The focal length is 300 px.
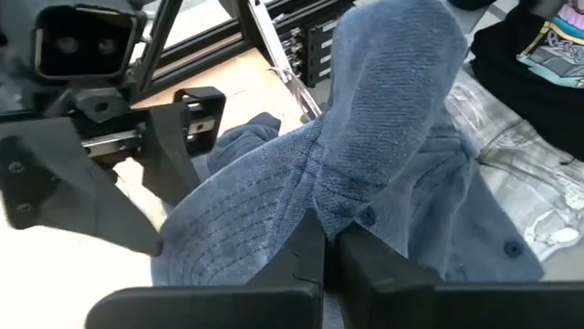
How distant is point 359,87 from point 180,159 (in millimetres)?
122

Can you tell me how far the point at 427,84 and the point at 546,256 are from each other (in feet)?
2.369

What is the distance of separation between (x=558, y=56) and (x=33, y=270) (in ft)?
2.985

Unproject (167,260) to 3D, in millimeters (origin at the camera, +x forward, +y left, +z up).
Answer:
(158, 68, -50)

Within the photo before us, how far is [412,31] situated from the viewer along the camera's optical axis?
0.086 metres

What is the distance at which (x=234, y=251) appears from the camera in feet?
0.467

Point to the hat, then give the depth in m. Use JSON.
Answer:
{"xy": [366, 174], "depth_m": 0.094}

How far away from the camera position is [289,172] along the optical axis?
130 mm

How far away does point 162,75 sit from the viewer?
52.8 centimetres

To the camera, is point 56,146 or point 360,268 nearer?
point 360,268

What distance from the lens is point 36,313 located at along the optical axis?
1.204 ft

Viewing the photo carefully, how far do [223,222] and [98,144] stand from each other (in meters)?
0.092

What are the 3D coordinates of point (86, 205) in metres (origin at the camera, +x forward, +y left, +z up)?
(0.142, 0.101, -0.018)

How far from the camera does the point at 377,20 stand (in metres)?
0.092

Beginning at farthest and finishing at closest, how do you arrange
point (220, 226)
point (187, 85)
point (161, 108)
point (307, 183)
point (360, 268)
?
point (187, 85), point (161, 108), point (220, 226), point (307, 183), point (360, 268)

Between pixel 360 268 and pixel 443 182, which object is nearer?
pixel 360 268

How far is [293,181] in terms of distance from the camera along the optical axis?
13.0cm

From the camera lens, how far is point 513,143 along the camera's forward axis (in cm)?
60.8
